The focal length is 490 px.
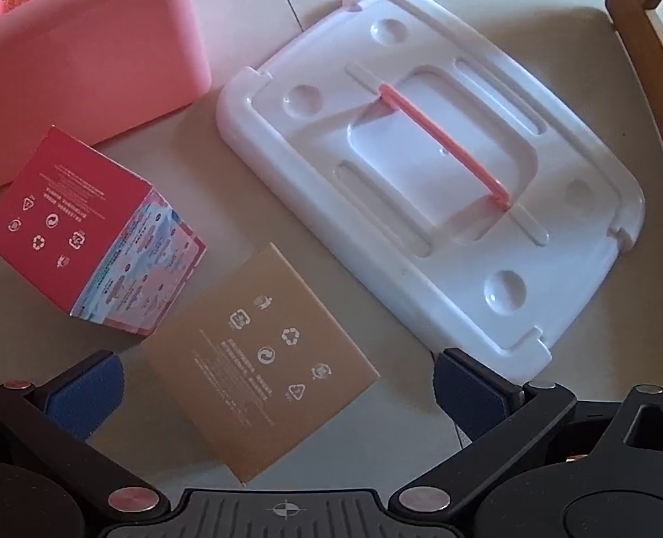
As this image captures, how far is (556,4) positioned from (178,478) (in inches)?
18.77

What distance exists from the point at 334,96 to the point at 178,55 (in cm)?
10.7

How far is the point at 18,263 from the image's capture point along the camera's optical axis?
7.66 inches

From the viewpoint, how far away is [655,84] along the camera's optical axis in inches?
12.46

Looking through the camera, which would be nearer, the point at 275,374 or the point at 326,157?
the point at 275,374

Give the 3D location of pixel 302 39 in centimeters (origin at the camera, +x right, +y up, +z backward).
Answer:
(-1.9, 16.5, -33.0)

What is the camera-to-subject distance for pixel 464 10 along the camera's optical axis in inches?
14.04

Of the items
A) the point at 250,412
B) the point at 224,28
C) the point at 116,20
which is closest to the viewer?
the point at 250,412

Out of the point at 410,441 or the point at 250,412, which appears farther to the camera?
the point at 410,441

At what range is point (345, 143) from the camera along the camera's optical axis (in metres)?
0.309

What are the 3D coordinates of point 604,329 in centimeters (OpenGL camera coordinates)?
(18.7, -4.4, -30.0)

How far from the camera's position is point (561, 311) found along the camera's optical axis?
288mm

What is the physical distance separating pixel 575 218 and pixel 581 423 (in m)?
0.253

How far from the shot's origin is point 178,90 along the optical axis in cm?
30.7

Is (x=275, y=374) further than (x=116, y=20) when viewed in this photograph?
No

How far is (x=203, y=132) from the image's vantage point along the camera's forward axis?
13.00 inches

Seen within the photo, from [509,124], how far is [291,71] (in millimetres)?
155

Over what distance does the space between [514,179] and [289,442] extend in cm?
22.2

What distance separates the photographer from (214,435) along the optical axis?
0.182 m

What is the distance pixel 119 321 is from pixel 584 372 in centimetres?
28.7

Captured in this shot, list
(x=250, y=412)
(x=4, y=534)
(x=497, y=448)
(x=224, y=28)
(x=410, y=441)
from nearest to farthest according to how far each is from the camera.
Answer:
(x=4, y=534) → (x=497, y=448) → (x=250, y=412) → (x=410, y=441) → (x=224, y=28)

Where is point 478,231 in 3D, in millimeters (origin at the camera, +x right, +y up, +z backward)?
(92, 23, -300)

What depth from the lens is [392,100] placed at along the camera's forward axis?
0.286 meters
